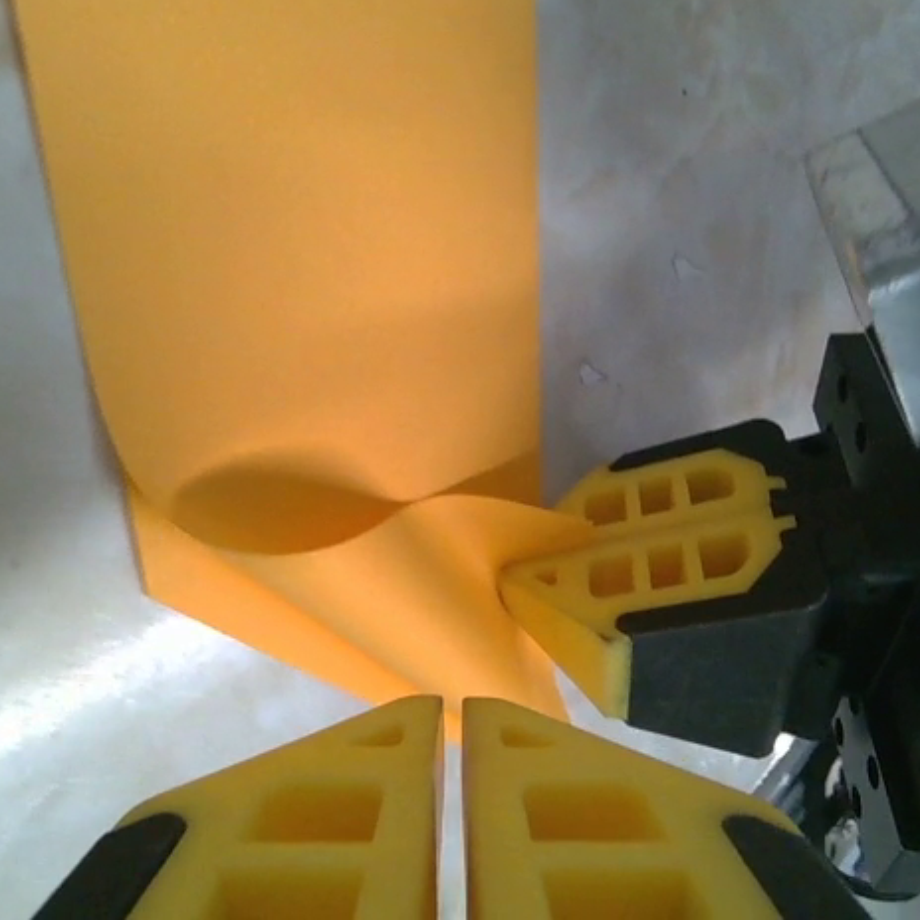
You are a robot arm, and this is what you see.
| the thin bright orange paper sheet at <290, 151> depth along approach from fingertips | 73 millimetres. |
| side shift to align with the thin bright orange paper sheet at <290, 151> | Left by 28 millimetres. |
